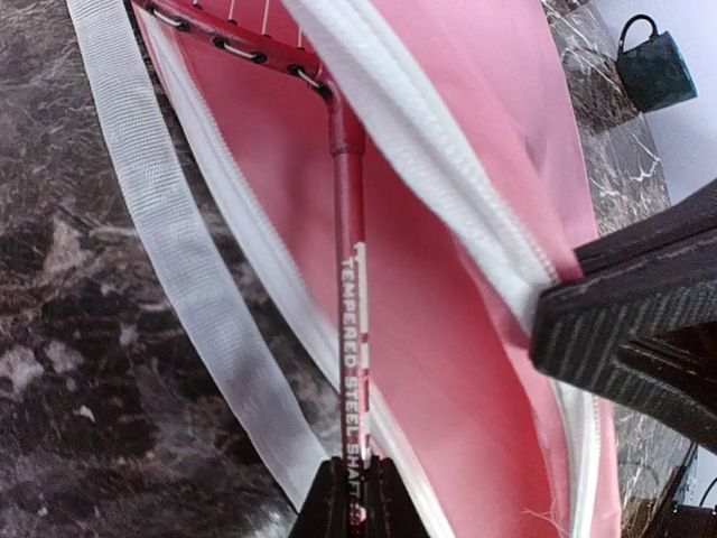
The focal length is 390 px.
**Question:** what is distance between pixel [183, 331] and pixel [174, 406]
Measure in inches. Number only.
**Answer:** 0.8

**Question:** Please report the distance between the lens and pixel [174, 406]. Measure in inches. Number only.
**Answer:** 3.7

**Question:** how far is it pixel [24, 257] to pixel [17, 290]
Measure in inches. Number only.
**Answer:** 0.4

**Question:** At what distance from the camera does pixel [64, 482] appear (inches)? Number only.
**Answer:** 2.9

